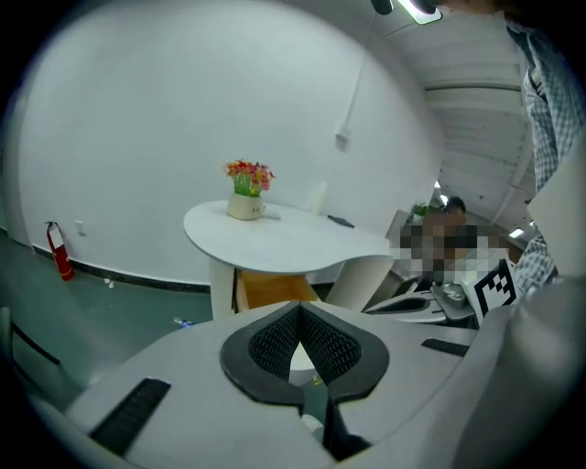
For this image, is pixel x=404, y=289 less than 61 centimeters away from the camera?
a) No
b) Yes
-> a
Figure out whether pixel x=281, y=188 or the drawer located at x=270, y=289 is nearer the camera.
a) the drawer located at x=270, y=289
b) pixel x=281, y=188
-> a
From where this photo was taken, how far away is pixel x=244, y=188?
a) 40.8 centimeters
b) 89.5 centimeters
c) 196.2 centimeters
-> a
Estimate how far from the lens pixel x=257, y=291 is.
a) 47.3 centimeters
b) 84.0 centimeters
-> a
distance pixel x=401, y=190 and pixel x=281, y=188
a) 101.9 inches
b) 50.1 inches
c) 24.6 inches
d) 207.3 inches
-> b
